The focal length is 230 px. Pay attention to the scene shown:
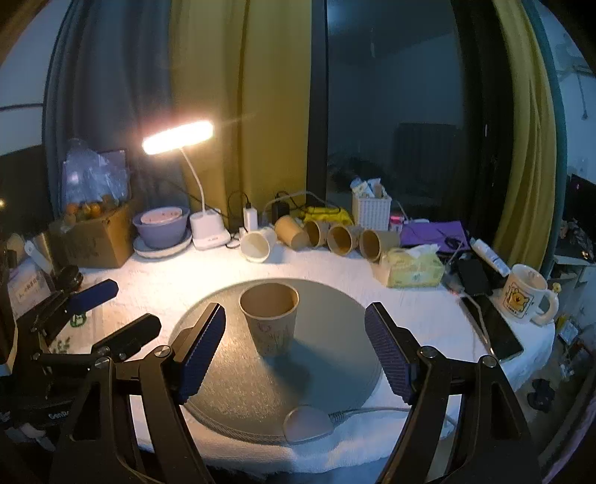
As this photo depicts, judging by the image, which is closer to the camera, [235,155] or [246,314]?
[246,314]

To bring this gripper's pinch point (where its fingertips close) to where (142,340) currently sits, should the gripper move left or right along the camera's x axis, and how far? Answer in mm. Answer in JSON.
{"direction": "left", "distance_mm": 99}

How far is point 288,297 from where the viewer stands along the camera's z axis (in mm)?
292

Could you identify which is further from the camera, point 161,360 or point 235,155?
point 235,155

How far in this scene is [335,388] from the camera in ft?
0.761

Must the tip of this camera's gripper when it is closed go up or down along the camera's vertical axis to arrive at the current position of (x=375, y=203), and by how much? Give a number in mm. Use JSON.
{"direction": "up", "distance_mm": 144}

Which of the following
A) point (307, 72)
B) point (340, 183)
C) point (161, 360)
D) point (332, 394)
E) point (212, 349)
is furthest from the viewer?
point (340, 183)

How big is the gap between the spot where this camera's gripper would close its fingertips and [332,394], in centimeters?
17.5

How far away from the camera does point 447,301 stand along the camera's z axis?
1.167ft

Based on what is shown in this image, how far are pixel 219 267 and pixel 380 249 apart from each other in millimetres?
358

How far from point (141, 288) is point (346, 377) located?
0.422m

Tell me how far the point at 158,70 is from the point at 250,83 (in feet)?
0.834

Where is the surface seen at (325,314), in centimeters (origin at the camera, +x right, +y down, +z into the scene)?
(5.0, 11.4, 35.7)

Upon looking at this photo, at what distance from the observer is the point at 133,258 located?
1.636 feet

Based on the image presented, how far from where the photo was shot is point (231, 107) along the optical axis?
49.9 centimetres

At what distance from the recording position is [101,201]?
0.427 meters

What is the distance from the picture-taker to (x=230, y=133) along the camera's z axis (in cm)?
53.3

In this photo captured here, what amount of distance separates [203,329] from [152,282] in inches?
16.84

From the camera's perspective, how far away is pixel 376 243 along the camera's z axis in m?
0.511

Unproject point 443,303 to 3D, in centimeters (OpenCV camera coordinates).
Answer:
(27.6, 11.2, 35.3)

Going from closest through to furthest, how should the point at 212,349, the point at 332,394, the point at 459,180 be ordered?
the point at 212,349 → the point at 332,394 → the point at 459,180

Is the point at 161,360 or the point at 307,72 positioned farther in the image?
the point at 307,72

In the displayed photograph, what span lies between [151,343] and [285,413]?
227 mm

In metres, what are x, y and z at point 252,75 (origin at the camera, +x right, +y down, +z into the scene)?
(-0.106, -0.423, 0.453)

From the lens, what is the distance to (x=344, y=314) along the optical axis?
13.94 inches

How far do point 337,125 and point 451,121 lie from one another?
679 millimetres

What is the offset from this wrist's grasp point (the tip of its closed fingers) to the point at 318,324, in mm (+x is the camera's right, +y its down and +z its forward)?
(35, 87, 206)
